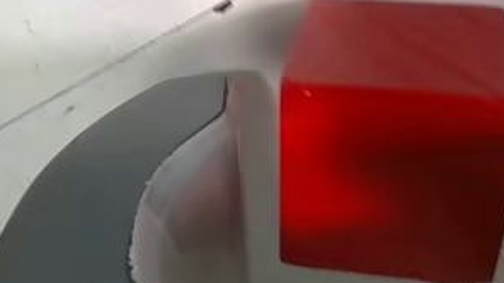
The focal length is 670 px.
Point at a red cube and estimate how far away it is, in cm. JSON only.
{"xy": [404, 94], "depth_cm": 10.4}
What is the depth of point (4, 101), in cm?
17.4
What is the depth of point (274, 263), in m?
0.183
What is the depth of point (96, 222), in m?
0.086
